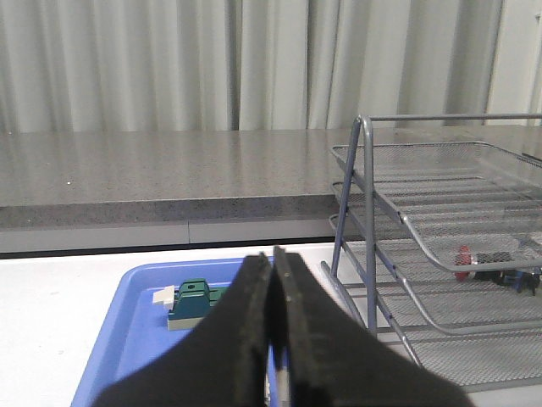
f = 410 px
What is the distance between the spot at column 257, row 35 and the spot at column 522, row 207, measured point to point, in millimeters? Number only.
831
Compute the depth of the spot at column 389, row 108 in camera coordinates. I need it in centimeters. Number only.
124.5
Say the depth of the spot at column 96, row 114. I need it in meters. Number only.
1.190
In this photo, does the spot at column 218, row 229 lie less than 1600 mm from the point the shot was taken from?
yes
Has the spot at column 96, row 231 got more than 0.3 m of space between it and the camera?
yes
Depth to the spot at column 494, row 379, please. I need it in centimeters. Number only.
42.7
